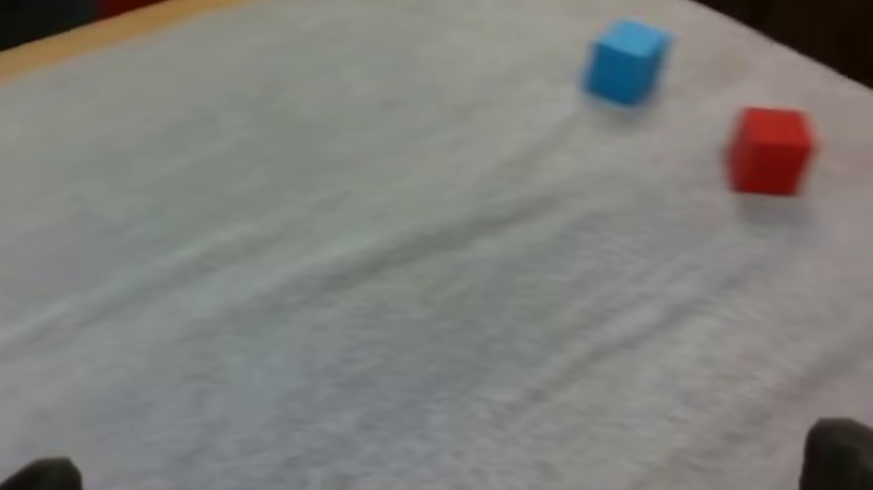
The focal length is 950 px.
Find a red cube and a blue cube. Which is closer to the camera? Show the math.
Red cube: at (773, 144), depth ≈ 55.5 cm
Blue cube: at (630, 50), depth ≈ 62.4 cm
Compare the depths: 55.5 < 62.4
Answer: red cube
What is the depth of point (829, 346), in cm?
48.6
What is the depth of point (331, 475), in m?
0.424
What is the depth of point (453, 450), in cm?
43.5
